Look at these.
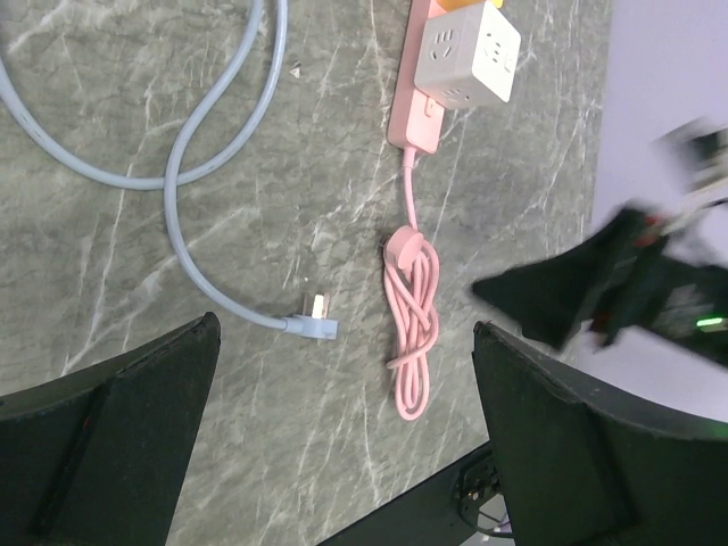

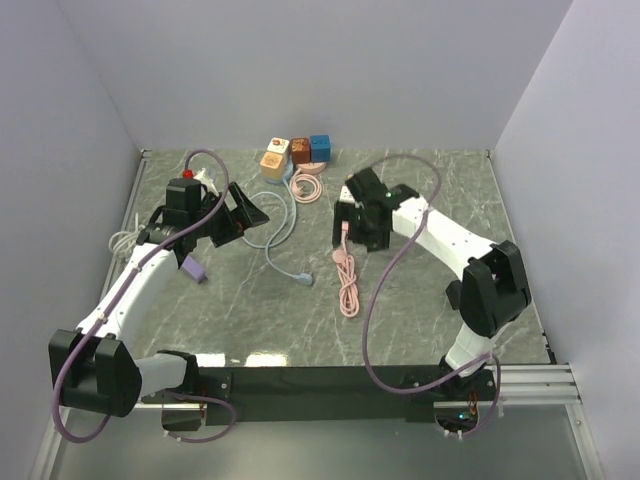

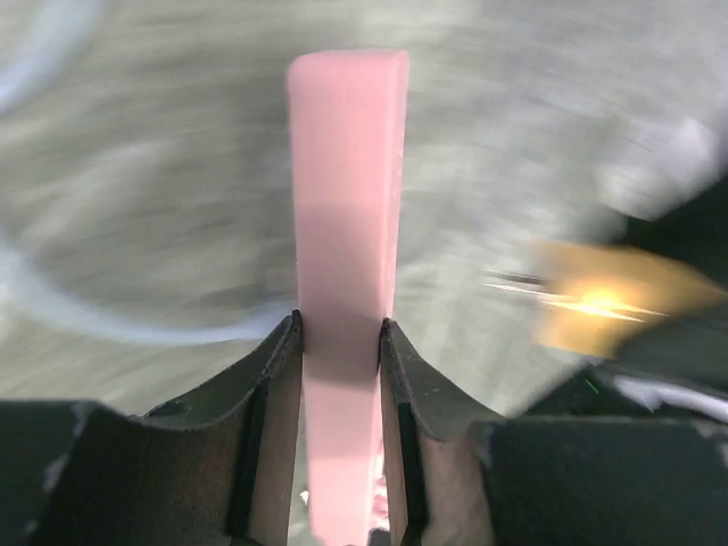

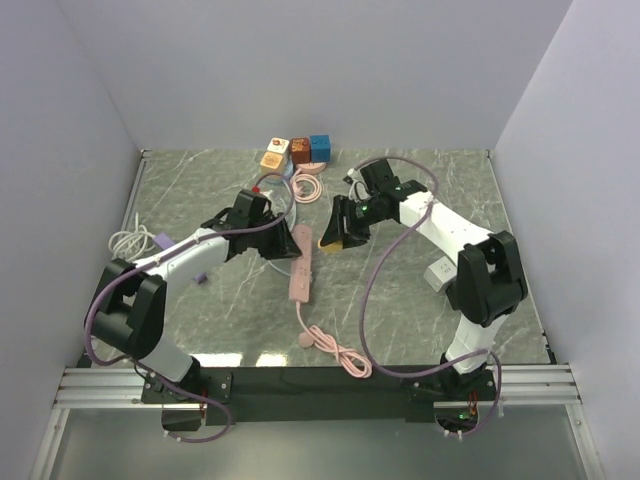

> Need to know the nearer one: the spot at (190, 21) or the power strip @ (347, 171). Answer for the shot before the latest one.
The power strip @ (347, 171)
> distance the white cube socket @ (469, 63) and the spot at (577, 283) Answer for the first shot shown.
About 18.7 centimeters
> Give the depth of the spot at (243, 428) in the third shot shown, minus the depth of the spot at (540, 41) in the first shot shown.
-49.1 centimeters
